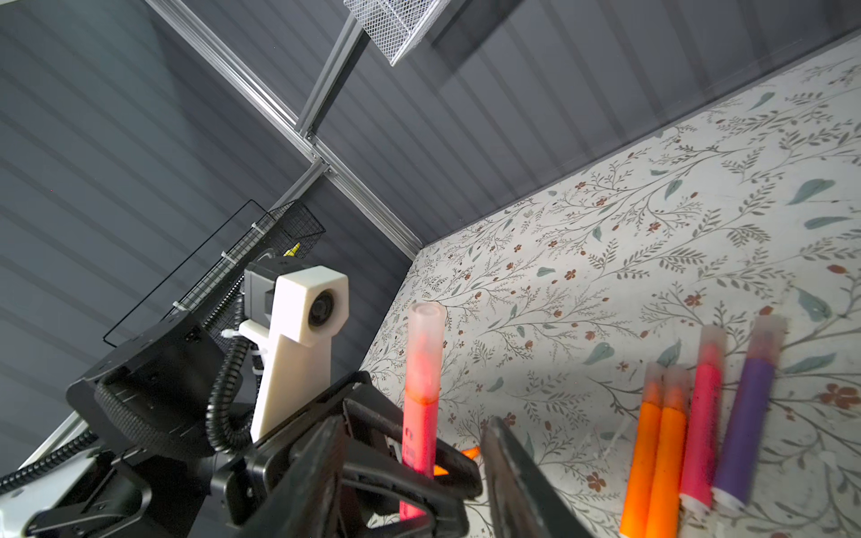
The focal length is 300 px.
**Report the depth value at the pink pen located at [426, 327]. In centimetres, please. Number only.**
11.6

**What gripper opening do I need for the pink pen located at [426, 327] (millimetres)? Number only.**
14

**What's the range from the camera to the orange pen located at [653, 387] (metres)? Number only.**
0.256

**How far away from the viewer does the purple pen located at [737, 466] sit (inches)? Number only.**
7.6

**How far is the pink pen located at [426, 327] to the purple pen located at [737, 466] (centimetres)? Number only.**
24.0

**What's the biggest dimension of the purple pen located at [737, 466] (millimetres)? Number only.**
136

